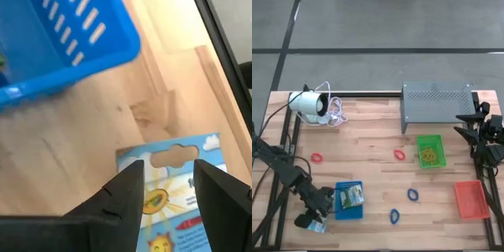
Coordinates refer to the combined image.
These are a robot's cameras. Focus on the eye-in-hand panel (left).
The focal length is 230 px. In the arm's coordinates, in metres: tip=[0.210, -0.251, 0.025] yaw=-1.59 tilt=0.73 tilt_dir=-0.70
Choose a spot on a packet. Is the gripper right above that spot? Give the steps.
Packet: at (171, 190)
Spot straight below the gripper: (138, 168)
Offset right in the image ~ 0.024 m
Offset up in the image ~ -0.014 m
Image right, in the arm's axes = (cos(yaw), sin(yaw)) = (cos(-1.59), sin(-1.59)) = (-0.019, -1.000)
Image up, in the arm's axes = (-sin(yaw), cos(yaw)) = (1.000, -0.019)
Move = offset right * image right + offset up * image up = 0.024 * (-0.019, -1.000) + (-0.014) * (1.000, -0.019) = (-0.014, -0.024) m
Target = tip + move = (0.210, -0.251) + (-0.014, -0.024) = (0.196, -0.275) m
Distance to move = sqrt((-0.014)**2 + (-0.024)**2) = 0.028 m
Lined up (within 0.02 m)? 0.028 >= 0.02, so no
